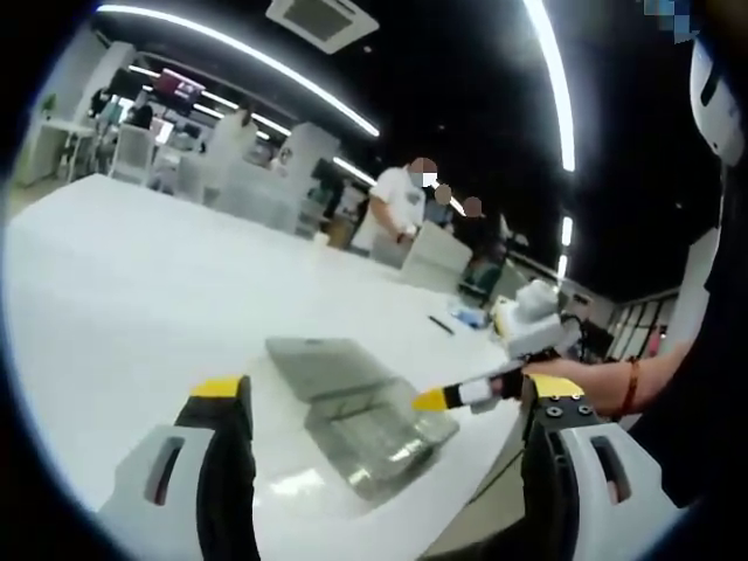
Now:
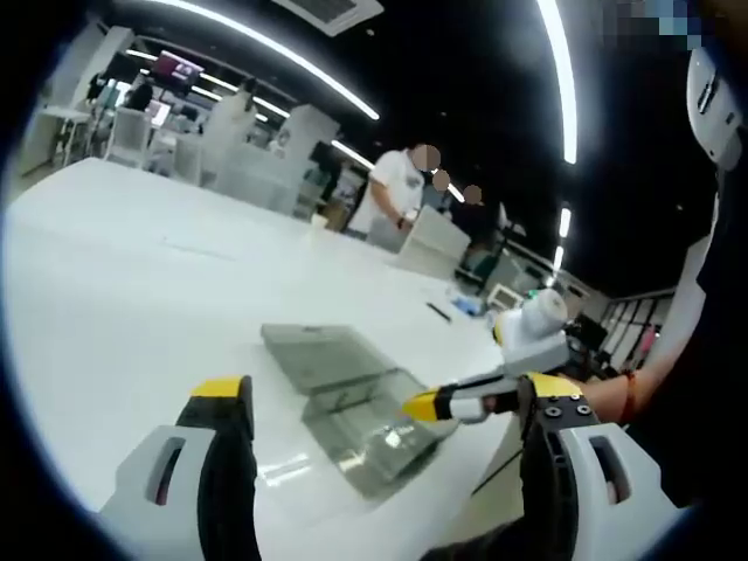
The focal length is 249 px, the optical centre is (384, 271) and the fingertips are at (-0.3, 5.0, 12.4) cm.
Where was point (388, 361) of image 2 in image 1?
[388, 371]
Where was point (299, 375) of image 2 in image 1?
[302, 385]
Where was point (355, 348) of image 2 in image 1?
[356, 360]
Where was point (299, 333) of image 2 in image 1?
[302, 346]
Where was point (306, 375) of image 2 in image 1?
[308, 385]
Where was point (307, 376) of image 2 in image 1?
[310, 386]
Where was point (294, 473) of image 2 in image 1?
[295, 475]
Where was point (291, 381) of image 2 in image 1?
[294, 390]
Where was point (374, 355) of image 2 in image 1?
[375, 366]
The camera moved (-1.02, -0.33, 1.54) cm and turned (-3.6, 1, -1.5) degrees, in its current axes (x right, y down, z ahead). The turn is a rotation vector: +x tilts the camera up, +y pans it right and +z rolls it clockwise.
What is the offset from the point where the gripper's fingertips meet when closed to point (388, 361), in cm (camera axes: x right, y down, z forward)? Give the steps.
In image 1: (388, 371)
Lens distortion: small
Without the rotation = (388, 371) rotated by (3.6, -1, 1.5) degrees = (381, 353)
Shift in y = 353 - 361 = -8 px, too small to triangulate
Estimated depth: about 35.2 cm
Right of the camera: about 0.6 cm
Down from the camera: about 13.4 cm
From the fingertips = (right, down, depth) - fingertips = (0.6, 13.4, 35.2) - (-0.3, 5.0, 12.4) = (0.9, 8.4, 22.8) cm
Would closing now pinch that exact spot? no
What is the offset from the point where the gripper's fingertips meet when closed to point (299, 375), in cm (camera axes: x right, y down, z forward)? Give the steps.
In image 1: (302, 385)
Lens distortion: too large to triangulate
Estimated depth: about 24.2 cm
Right of the camera: about -9.2 cm
Down from the camera: about 11.3 cm
From the fingertips = (right, down, depth) - fingertips = (-9.2, 11.3, 24.2) - (-0.3, 5.0, 12.4) = (-8.9, 6.3, 11.8) cm
Would closing now pinch that exact spot? no
